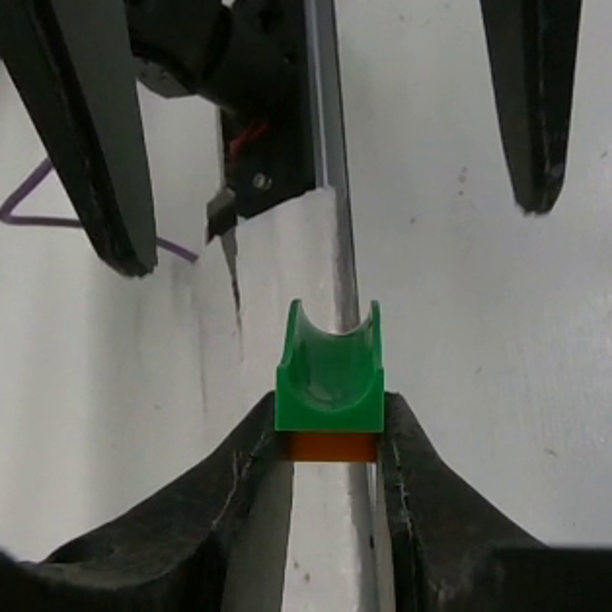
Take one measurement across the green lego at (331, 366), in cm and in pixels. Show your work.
Physical span ~ 1.8 cm
Edges: (279, 366), (382, 366)
Apparent span = 382 - 279 = 103 px
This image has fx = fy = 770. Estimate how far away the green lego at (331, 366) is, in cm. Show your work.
Depth = focal length * physical span / apparent span = 770 * 1.8 / 103 = 13.5 cm
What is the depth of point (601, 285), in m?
0.367
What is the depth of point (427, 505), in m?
0.090
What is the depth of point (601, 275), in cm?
36.8
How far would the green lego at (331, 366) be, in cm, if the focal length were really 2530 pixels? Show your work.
Depth = focal length * physical span / apparent span = 2530 * 1.8 / 103 = 44.2 cm
